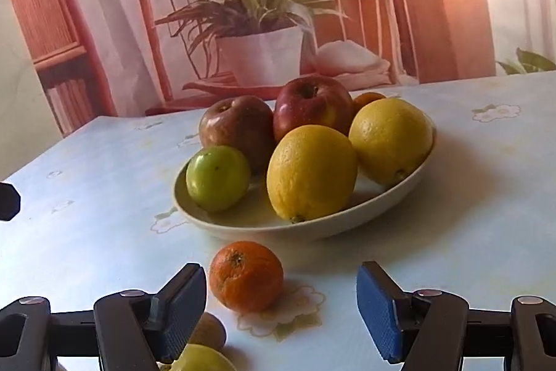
- With x increasing rightward in the image, would sorting the list [the green apple near x=218, y=173, the lemon near x=310, y=176] by ascending x leave it unchanged?
A. yes
B. no
- A
- If something were placed exactly halfway between the green apple near x=218, y=173 and the lemon near x=310, y=176, would it appear to the left of the green apple near x=218, y=173?
A. no
B. yes
- A
